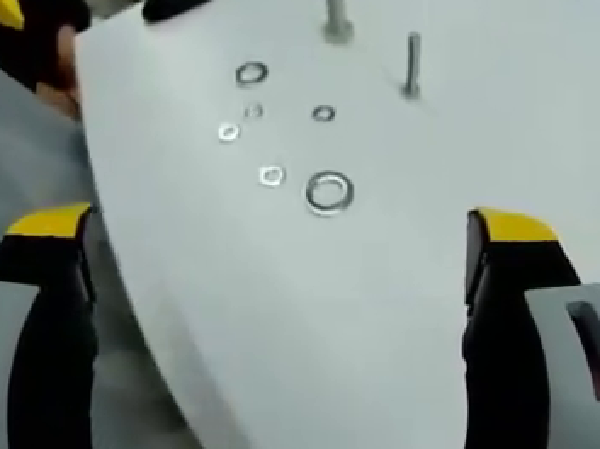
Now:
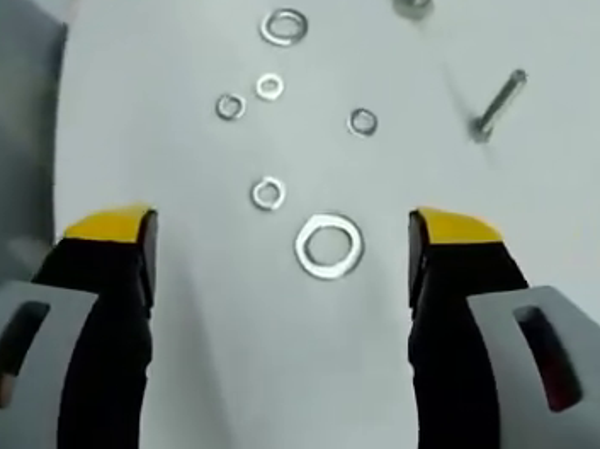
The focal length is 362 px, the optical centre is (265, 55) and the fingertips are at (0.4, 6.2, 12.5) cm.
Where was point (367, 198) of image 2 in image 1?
[344, 157]
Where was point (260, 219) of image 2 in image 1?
[271, 193]
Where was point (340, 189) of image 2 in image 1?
[322, 157]
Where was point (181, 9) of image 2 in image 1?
[169, 85]
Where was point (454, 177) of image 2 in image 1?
[400, 128]
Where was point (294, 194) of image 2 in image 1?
[290, 171]
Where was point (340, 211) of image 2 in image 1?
[328, 170]
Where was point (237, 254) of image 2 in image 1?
[262, 220]
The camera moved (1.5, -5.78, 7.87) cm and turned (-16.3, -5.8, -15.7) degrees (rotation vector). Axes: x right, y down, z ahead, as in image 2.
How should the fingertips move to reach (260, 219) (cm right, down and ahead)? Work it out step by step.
In image 1: (271, 193)
Lens distortion: large, but it mostly cancels out here
Without the rotation = (271, 193) rotated by (16.3, 5.8, 15.7) degrees = (284, 87)
Shift in y = 87 − 219 = -132 px
Pixels from centre = 87 − 55 = 32 px
Depth = (focal length × move down − pixels from centre × move ahead) / shift = (362 × (-5.78) − 32 × 7.87) / (-132) = (-2092.36 − 251.84) / (-132) = -2344.2 / (-132) = 17.8 cm
Right of the camera ≈ -0.2 cm
Down from the camera ≈ 8.6 cm
From the fingertips = (right, down, depth) − fingertips = (-0.2, 8.6, 17.8) − (0.4, 6.2, 12.5) = (-0.6, 2.4, 5.3) cm
Between the fingers? no
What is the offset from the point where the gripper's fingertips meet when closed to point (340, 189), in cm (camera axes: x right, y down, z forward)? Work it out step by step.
In image 1: (322, 157)
Lens distortion: small
Without the rotation = (322, 157) rotated by (16.3, 5.8, 15.7) degrees = (341, 70)
Shift in y = 70 − 189 = -119 px
Pixels from centre = 70 − 55 = 15 px
Depth = (focal length × move down − pixels from centre × move ahead) / shift = (362 × (-5.78) − 15 × 7.87) / (-119) = (-2092.36 − 118.05) / (-119) = -2210.41 / (-119) = 18.6 cm
Right of the camera ≈ 4.1 cm
Down from the camera ≈ 7.3 cm
From the fingertips = (right, down, depth) − fingertips = (4.1, 7.3, 18.6) − (0.4, 6.2, 12.5) = (3.7, 1.1, 6.1) cm
Between the fingers? no
